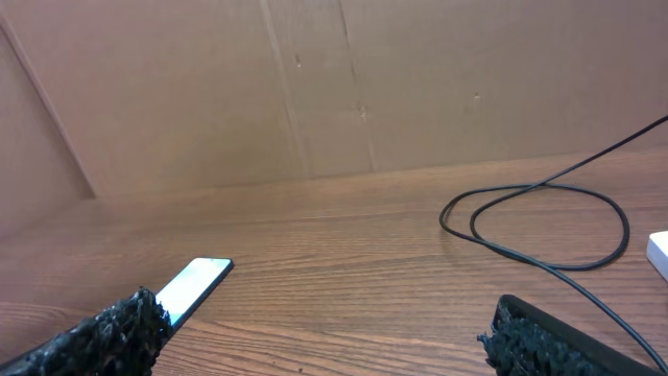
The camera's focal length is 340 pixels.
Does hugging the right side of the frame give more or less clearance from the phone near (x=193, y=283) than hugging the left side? More.
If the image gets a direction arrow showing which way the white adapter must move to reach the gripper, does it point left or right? Left.
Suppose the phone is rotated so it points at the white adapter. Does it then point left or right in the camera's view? Right.
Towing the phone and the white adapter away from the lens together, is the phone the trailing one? No.
